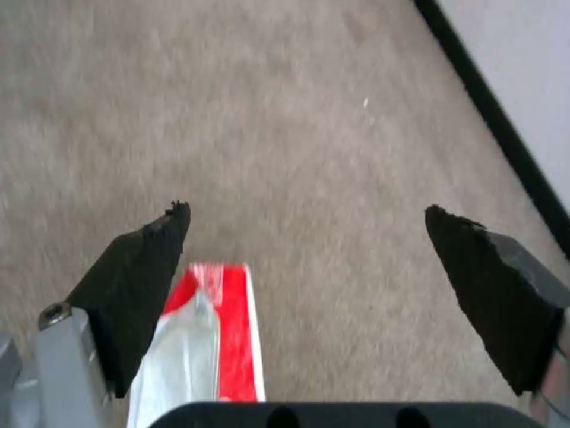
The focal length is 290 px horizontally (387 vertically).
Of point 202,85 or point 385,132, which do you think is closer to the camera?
point 202,85

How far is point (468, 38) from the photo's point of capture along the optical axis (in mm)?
770

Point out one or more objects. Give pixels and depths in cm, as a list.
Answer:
- carpet [285, 118]: 37.9 cm
- red-and-white wrapper [222, 331]: 21.9 cm

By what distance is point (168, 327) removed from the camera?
207 millimetres

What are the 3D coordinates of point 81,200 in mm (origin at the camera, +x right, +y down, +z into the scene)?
(-162, -9, 227)

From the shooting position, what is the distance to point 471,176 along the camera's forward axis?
614 mm

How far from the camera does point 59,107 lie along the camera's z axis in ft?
0.793

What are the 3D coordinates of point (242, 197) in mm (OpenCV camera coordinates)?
(-46, -14, 306)

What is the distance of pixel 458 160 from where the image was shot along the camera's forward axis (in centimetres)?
60.8

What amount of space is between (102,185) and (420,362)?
14.71 inches

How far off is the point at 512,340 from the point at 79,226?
0.862 ft

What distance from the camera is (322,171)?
0.382 meters

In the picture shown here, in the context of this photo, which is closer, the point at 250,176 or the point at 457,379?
the point at 250,176

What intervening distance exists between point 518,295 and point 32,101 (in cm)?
32.1

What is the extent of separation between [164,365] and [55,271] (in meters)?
0.093

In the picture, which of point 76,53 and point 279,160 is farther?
point 279,160

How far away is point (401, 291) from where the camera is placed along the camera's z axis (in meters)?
0.383

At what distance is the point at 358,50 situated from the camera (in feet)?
1.789
